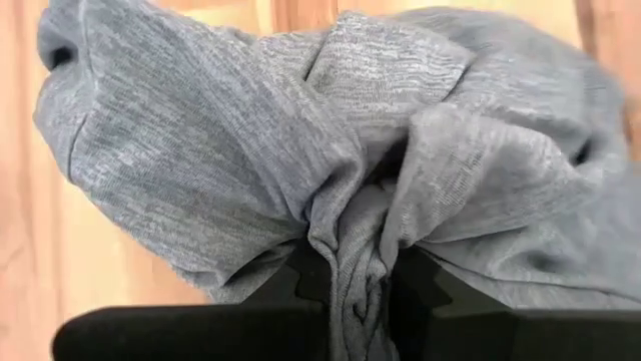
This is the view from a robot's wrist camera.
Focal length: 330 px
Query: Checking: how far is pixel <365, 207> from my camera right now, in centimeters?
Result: About 8.5 centimeters.
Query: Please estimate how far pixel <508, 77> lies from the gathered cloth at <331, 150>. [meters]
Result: Straight line: 0.060 meters.
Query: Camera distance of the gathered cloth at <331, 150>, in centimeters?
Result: I'd estimate 8.2 centimeters.
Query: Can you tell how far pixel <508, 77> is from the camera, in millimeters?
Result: Maybe 97 millimeters.
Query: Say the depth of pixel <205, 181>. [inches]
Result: Approximately 3.5 inches.
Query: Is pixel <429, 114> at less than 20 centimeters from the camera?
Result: Yes
